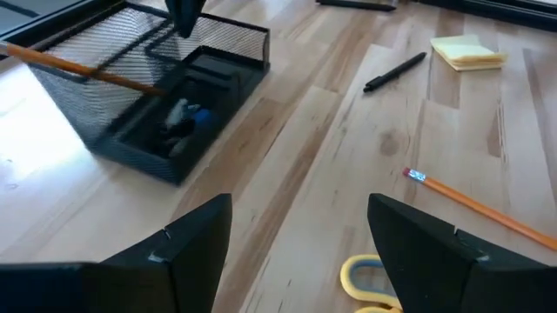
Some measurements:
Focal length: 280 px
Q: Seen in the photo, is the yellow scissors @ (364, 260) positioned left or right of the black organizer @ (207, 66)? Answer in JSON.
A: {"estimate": "right"}
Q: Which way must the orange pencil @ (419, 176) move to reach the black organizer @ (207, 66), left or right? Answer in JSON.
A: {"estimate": "left"}
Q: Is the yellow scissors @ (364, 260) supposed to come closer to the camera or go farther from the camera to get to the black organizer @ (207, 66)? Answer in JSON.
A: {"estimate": "farther"}
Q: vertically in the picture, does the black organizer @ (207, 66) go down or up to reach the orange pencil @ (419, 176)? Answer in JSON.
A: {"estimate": "down"}
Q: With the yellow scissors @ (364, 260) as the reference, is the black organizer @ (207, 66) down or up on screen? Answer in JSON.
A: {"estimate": "up"}
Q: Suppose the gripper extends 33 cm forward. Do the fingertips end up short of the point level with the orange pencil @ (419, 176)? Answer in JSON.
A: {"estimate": false}
